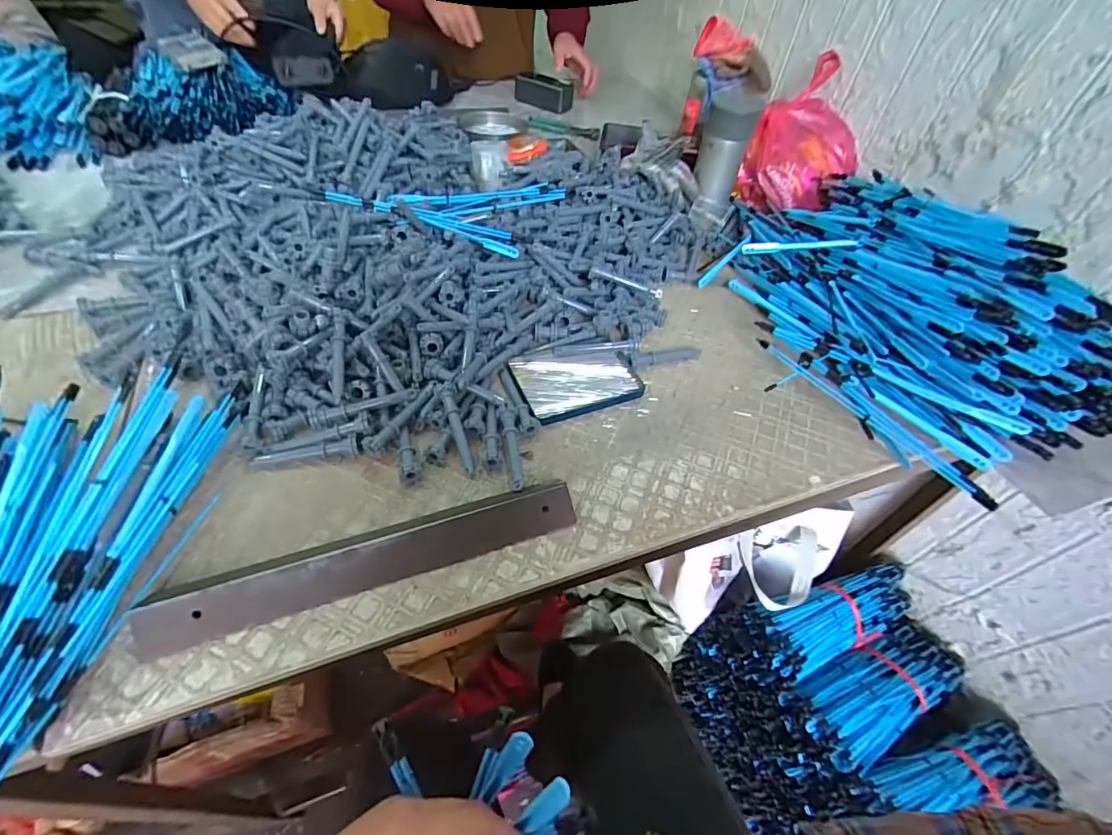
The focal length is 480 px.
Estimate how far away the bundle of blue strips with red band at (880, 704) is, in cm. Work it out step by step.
Opposite edges: (814, 735), (940, 641)
True size ≈ 23.3 cm
Apparent size = √((940 − 814)² + (735 − 641)²) = 157 px
Depth = focal length × true size ÷ apparent size = 480 × 23.3 ÷ 157 = 71.2 cm
